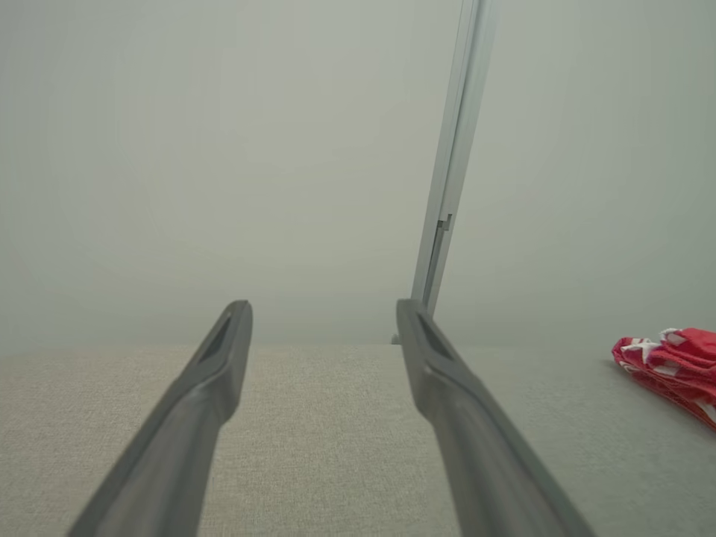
Give me the range from the camera to the spot at (339, 323).
A) 23.0 cm B) 136.8 cm C) 41.6 cm D) 75.5 cm
D) 75.5 cm
What is the distance between the camera and the spot at (575, 388)?
A) 86.0 cm B) 41.6 cm
B) 41.6 cm
What's the camera's distance to the spot at (479, 183)?
A) 156.6 cm B) 35.3 cm C) 74.3 cm D) 16.7 cm
C) 74.3 cm
How far into the scene is the spot at (593, 204), counting from the camera?
A) 80.8 cm B) 122.3 cm
A) 80.8 cm
Determine whether the spot at (301, 76) or the spot at (649, 478) is closer to the camera.
A) the spot at (301, 76) B) the spot at (649, 478)
B) the spot at (649, 478)
Work out how far the spot at (649, 478) is from the spot at (339, 323).
A) 54.1 cm B) 33.6 cm
A) 54.1 cm
